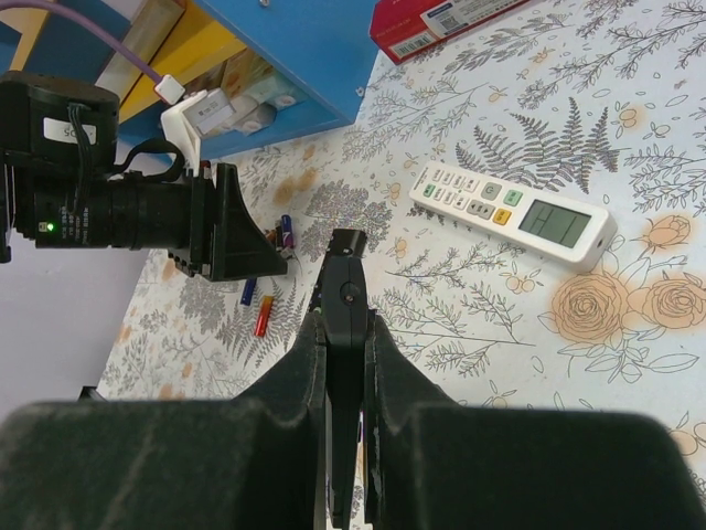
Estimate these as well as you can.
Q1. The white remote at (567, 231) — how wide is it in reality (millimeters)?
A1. 36 millimeters

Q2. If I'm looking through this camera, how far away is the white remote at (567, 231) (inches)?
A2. 9.8 inches

